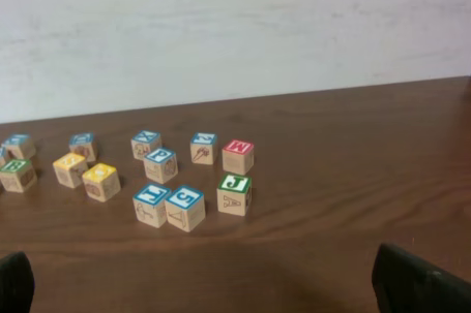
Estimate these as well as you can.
For the yellow-topped cube seen at <100, 180> to line up with the gripper, a person would need to move it in this view to the right.
Moving the yellow-topped cube seen at <100, 180> over to the green block seen at <236, 184> requires a horizontal shift in the frame to the right.
